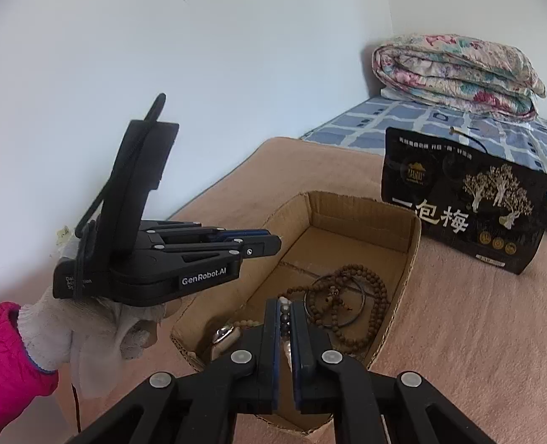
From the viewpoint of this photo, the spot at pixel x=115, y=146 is 0.39 meters away.
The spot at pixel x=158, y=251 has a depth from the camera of 0.15 meters.
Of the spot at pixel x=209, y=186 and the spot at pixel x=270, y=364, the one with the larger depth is the spot at pixel x=209, y=186.
